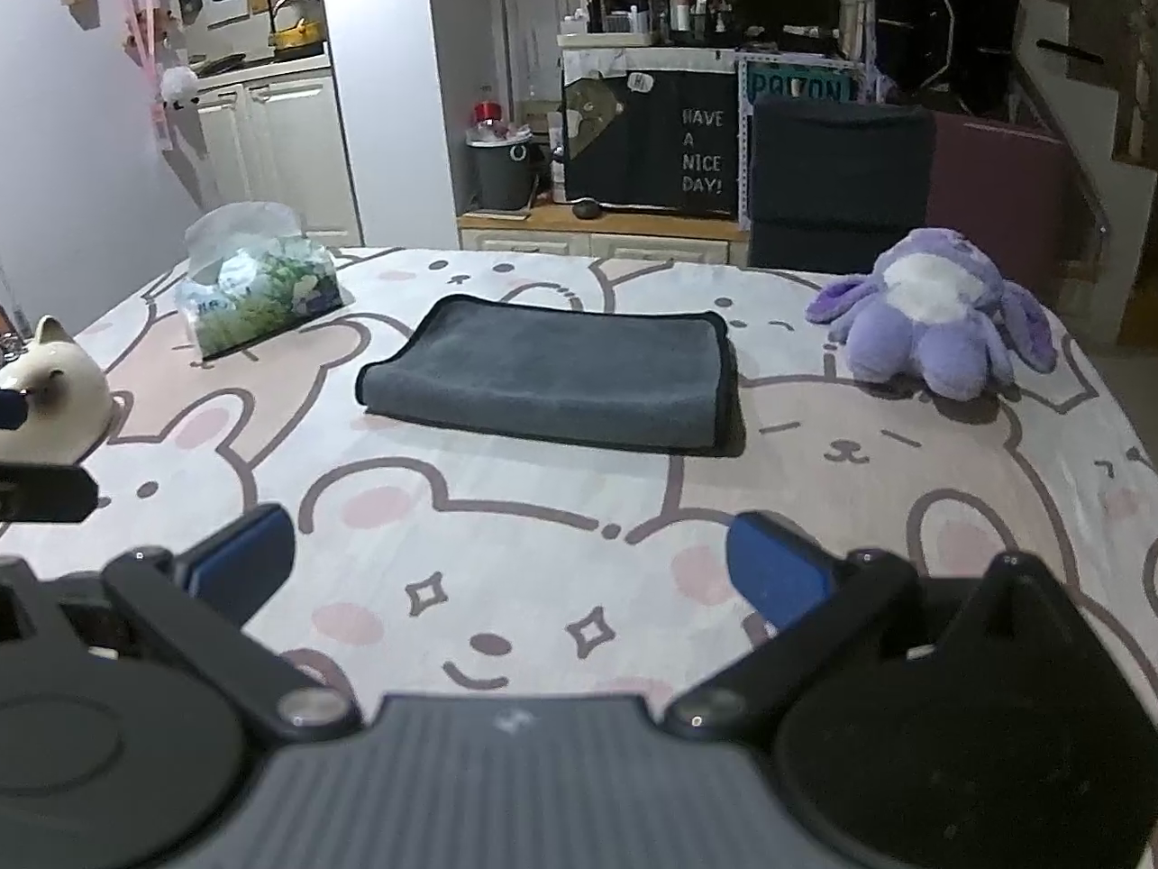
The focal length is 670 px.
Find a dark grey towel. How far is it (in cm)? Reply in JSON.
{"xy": [605, 379], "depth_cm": 54.8}
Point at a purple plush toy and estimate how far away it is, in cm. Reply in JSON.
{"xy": [925, 311], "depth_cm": 48.8}
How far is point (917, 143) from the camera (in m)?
1.091
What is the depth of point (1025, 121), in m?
1.562
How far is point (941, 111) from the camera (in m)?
1.643
